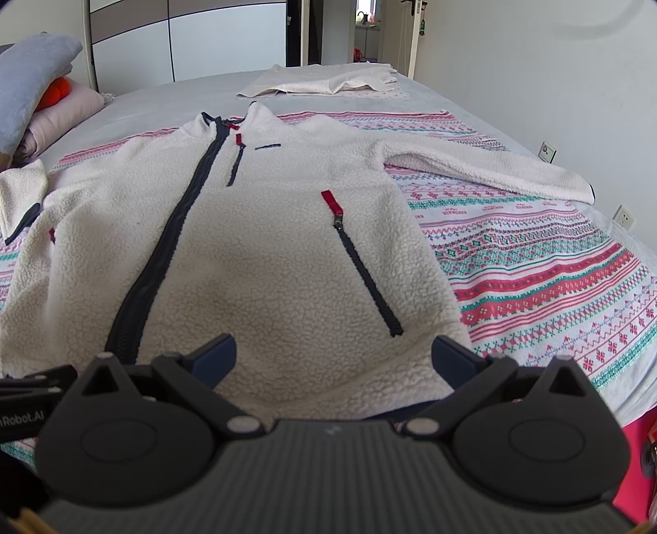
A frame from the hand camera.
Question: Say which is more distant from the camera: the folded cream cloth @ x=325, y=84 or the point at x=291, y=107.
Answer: the folded cream cloth @ x=325, y=84

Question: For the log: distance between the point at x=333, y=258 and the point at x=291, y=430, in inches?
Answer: 10.4 inches

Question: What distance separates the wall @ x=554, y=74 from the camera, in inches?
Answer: 33.2 inches

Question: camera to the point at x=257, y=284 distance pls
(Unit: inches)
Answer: 11.2 inches

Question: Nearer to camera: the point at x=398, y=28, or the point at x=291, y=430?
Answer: the point at x=291, y=430

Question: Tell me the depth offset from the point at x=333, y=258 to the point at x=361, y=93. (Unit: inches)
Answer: 21.6 inches

